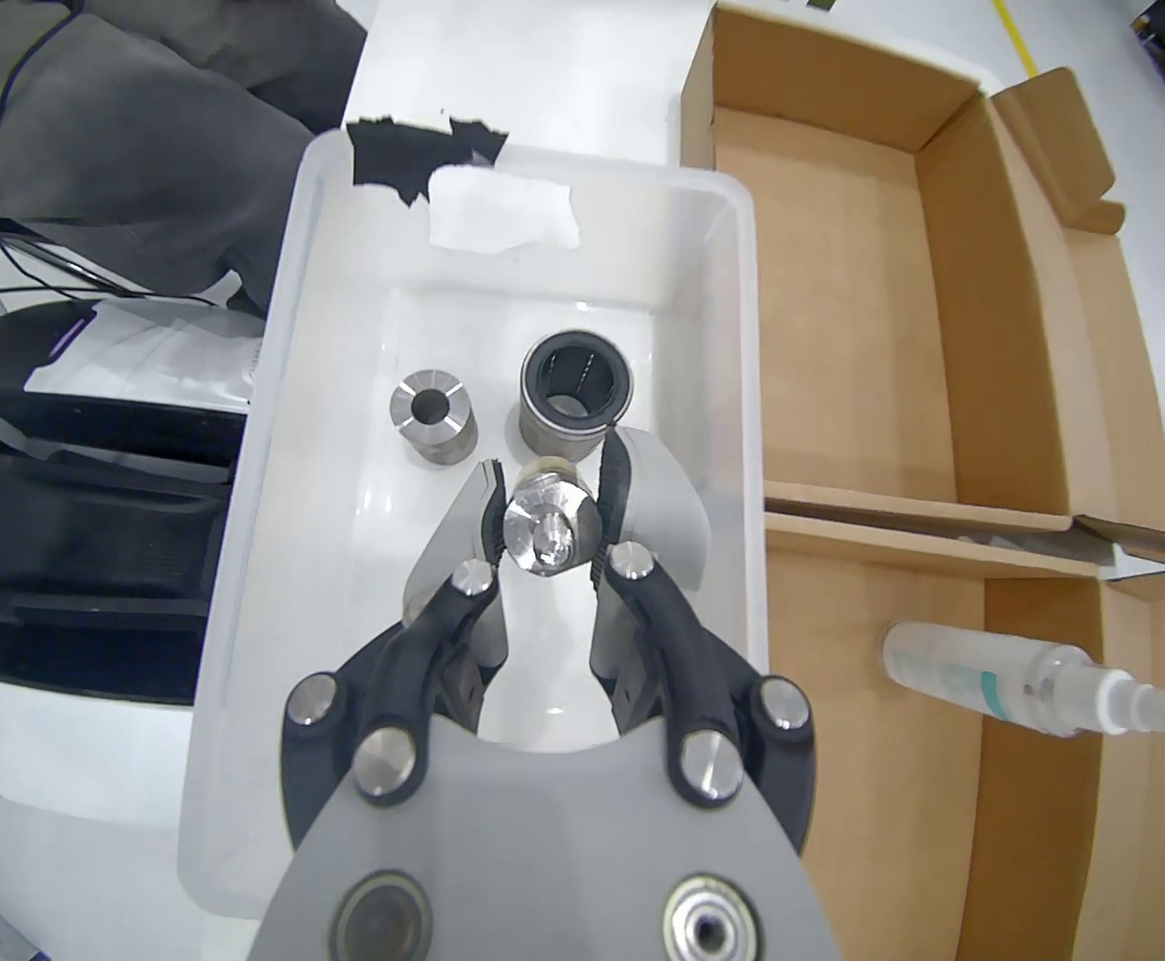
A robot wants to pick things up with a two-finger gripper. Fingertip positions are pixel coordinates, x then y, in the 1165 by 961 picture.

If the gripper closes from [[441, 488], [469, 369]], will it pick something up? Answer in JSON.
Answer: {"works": true}

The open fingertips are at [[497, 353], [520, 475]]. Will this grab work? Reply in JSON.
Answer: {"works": false, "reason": "slips"}

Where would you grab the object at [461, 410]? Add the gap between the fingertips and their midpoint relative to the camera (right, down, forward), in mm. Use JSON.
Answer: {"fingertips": [[423, 360], [474, 484]], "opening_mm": 76, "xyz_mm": [-67, -23, 238]}

